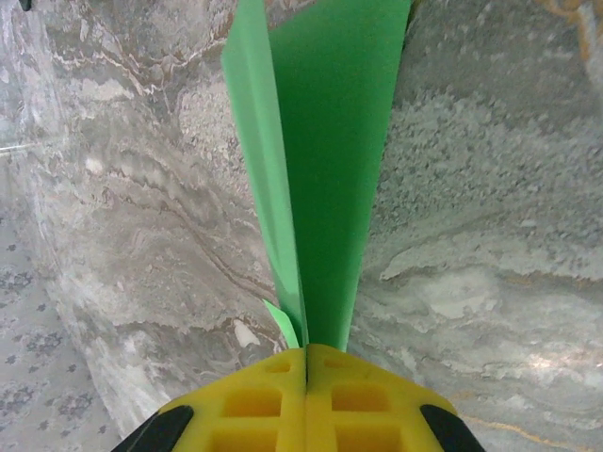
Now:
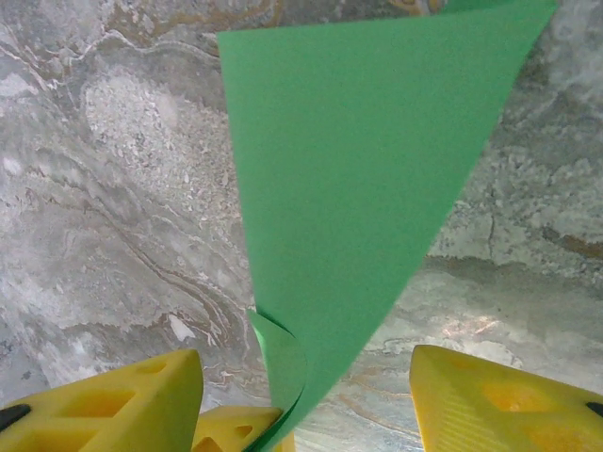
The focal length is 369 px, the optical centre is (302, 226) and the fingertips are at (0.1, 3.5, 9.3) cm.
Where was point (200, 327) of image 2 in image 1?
[267, 334]
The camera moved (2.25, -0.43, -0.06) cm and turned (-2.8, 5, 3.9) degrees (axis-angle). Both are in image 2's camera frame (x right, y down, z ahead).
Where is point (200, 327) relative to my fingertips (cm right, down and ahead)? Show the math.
In image 1: (267, 334)
Lens distortion: small
With the camera's turn undone = (267, 334) rotated by (2.8, -5, -3.9) degrees = (242, 319)
Shift in x = 242 - 200 = 42 px
Pixels from centre = 242 - 302 = -60 px
Depth = (focal length * move right - pixels from centre * move ahead) / shift = (369 * 2.25 - (-60) * (-0.06)) / 42 = (830.25 - 3.6) / 42 = 826.65 / 42 = 19.7 cm
Right of the camera = (x - centre x) * depth / focal length = (200 - 302) * 19.7 / 369 = -5.4 cm
Down from the camera = (y - centre y) * depth / focal length = (327 - 226) * 19.7 / 369 = 5.4 cm
From the fingertips = (right, down, depth) - fingertips = (-5.4, 5.4, 19.7) - (0.1, 3.5, 9.3) = (-5.5, 1.9, 10.4) cm
Would closing now pinch that exact spot? no
